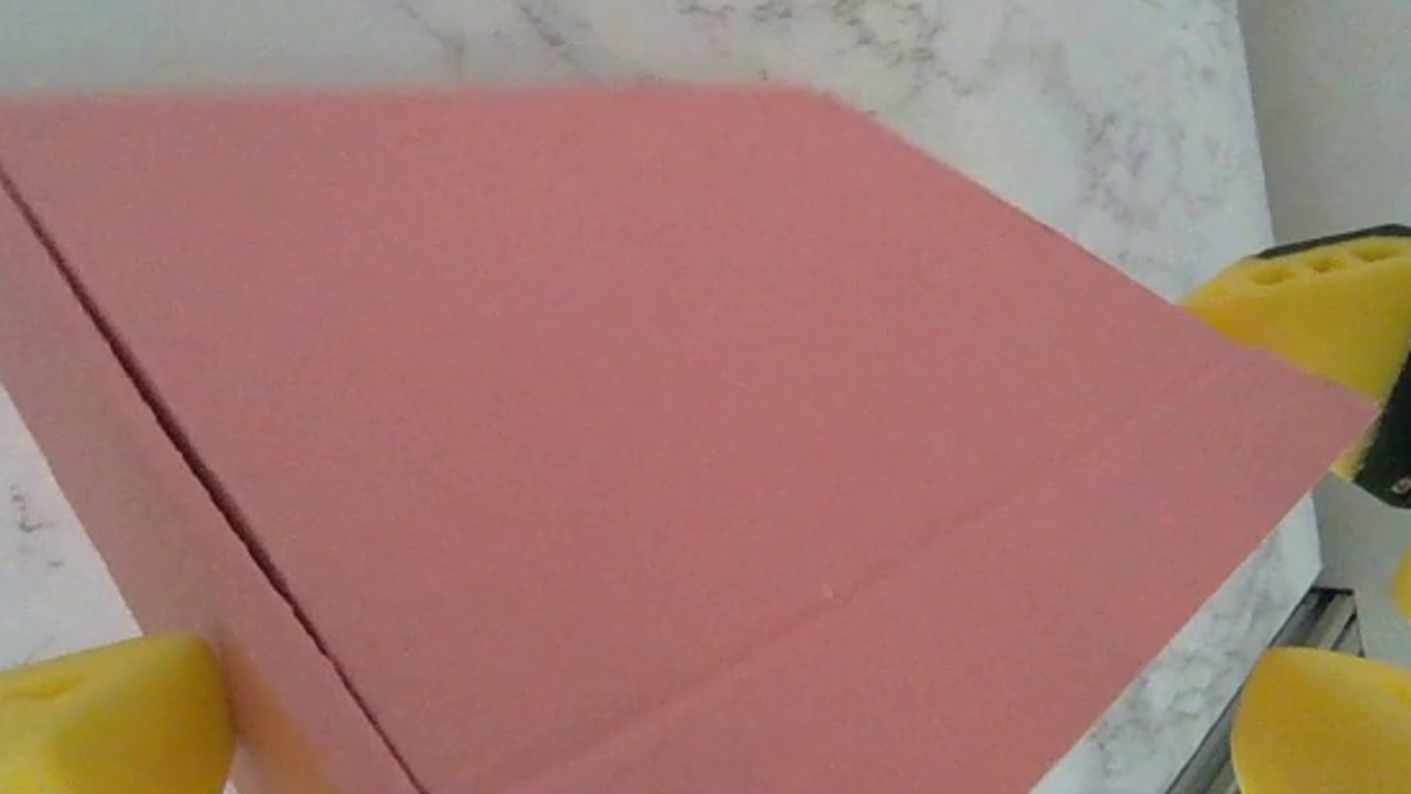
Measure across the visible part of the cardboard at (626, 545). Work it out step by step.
Actual span ≈ 15.1 cm
Endpoints: (106, 555), (1262, 535)
Span in the image = √((1262 − 106)² + (555 − 535)²) = 1156 px
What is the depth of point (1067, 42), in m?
0.420
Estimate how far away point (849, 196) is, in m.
0.207
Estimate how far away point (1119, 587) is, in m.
0.120
